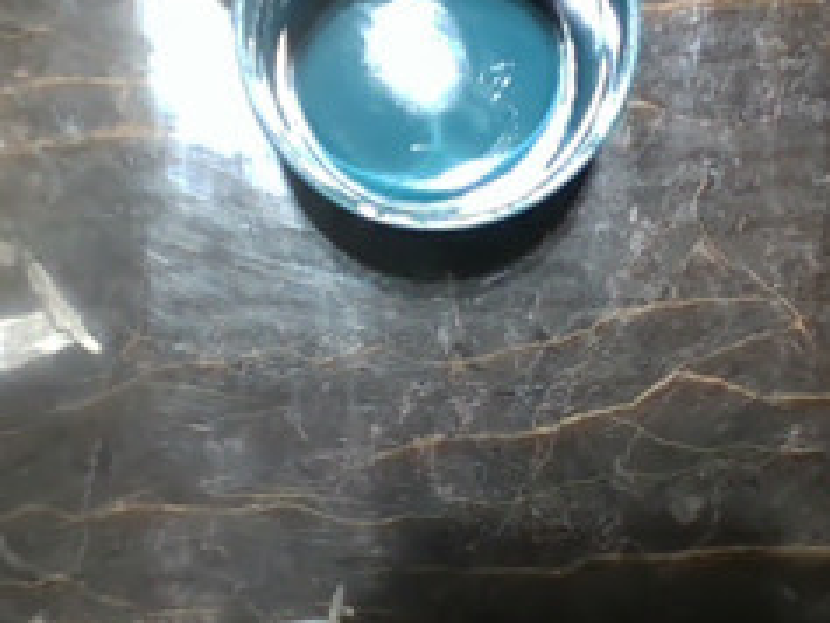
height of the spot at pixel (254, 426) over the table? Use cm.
0.0
